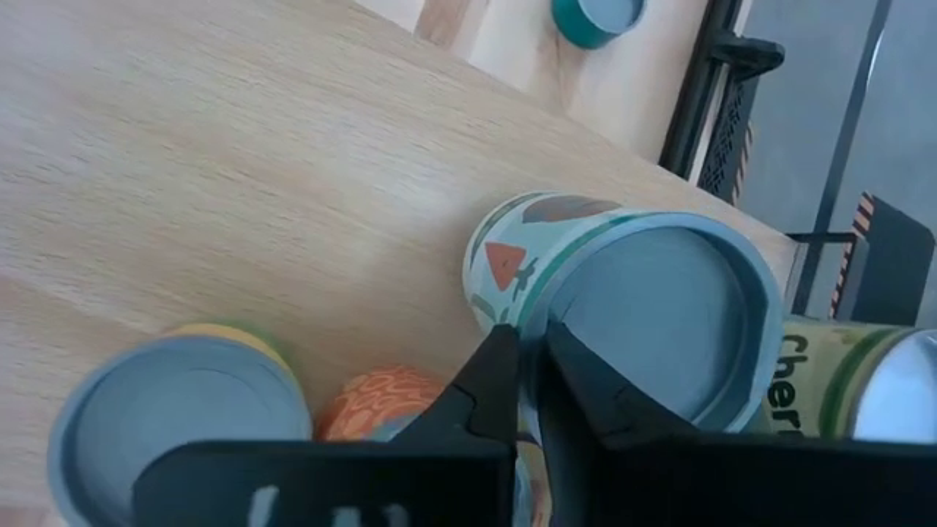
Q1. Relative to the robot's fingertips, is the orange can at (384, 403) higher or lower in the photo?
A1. In the photo, the orange can at (384, 403) appears lower than the robot's fingertips.

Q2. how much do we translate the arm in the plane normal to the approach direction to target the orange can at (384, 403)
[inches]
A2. Translate 1.5 inches left and 1.4 inches down.

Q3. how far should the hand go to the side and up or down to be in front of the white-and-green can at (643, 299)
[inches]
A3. Roughly 1.2 inches right and 0.3 inches up.

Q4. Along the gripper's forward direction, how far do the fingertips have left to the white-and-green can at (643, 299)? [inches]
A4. Looks like 0.3 inches.

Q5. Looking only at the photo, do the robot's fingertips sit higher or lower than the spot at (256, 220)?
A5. In the photo, the robot's fingertips appear lower than the spot at (256, 220).

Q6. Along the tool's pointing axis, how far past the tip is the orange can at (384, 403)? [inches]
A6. 1.0 inches forward.

